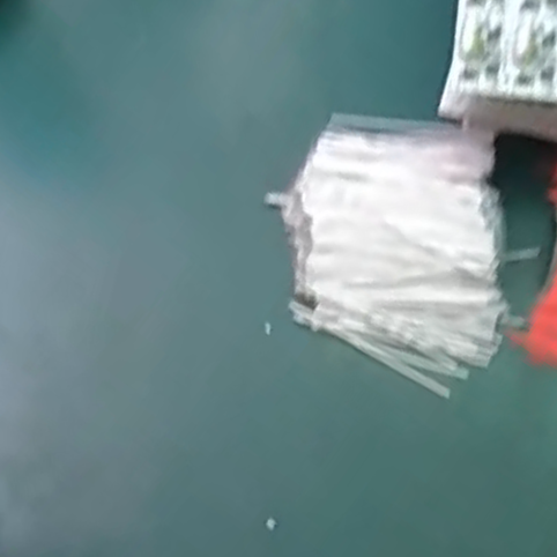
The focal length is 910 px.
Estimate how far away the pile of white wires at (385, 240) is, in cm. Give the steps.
Endpoints: (435, 121), (435, 393)
Physical size ≈ 12.3 cm
Size in pixels = 393 - 121 = 272 px
Depth = focal length × physical size / size in pixels = 910 × 12.3 / 272 = 41.2 cm
